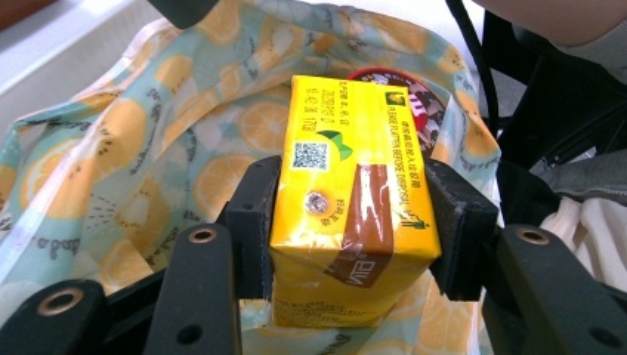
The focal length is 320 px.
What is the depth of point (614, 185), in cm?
29.8
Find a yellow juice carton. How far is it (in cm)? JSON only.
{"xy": [355, 243], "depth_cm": 7.5}
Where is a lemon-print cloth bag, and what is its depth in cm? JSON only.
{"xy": [124, 161], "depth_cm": 11.7}
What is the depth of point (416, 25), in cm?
21.2
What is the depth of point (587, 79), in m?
0.323
